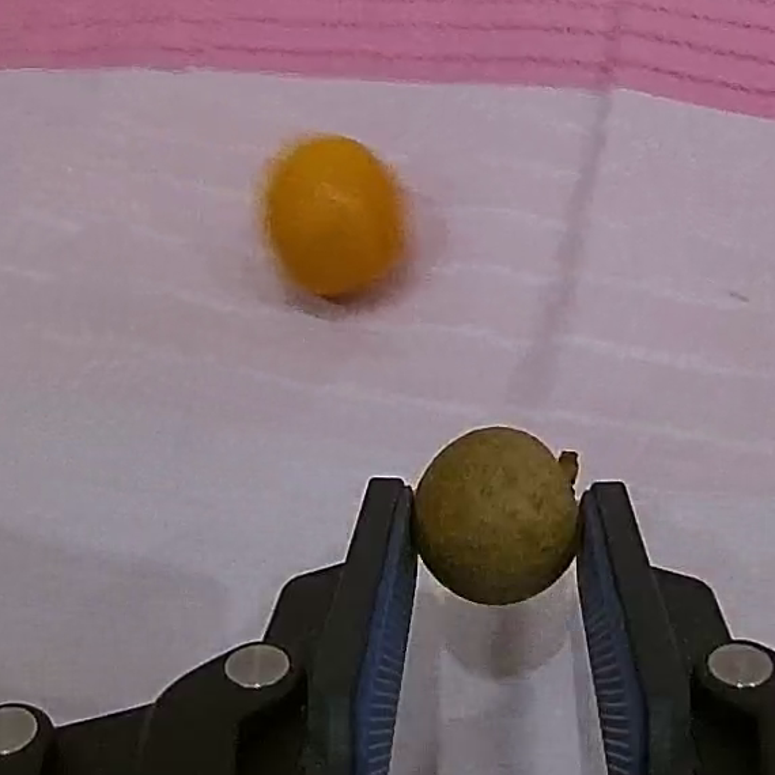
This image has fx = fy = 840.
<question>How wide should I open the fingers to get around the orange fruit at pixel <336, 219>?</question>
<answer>33 mm</answer>
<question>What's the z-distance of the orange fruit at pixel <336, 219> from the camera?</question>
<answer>190 mm</answer>
